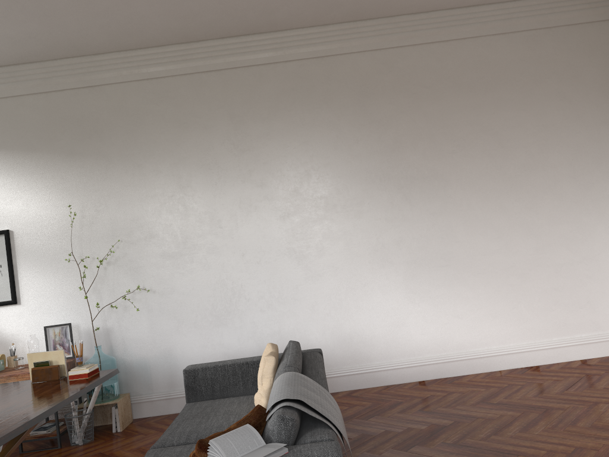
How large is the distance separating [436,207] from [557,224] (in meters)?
1.33

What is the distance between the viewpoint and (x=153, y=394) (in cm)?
569

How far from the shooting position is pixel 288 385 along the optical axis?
286cm

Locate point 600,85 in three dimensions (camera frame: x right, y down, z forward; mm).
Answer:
(3275, -1701, 5824)

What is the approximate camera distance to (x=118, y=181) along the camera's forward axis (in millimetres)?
5780

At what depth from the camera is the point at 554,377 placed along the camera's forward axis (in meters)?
5.15

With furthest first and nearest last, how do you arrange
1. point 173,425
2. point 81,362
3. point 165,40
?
point 165,40 → point 81,362 → point 173,425

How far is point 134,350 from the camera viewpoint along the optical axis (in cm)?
572

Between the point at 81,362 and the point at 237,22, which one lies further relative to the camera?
the point at 237,22

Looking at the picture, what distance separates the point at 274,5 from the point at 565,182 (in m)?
3.64

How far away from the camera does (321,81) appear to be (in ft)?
19.1

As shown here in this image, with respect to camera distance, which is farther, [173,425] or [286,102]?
[286,102]

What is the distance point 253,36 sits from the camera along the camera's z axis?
581 cm

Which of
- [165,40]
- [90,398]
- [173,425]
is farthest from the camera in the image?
[165,40]

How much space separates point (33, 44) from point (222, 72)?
1.92 metres

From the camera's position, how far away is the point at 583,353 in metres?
5.71

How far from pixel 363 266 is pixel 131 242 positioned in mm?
2546

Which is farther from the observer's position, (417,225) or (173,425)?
(417,225)

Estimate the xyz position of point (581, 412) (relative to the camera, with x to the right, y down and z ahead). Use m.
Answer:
(2.17, 1.35, 4.13)

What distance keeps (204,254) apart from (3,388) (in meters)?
2.27

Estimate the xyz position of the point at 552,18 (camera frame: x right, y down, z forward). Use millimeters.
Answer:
(2741, -2448, 5820)

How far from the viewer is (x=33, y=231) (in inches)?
227

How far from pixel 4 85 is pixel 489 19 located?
212 inches
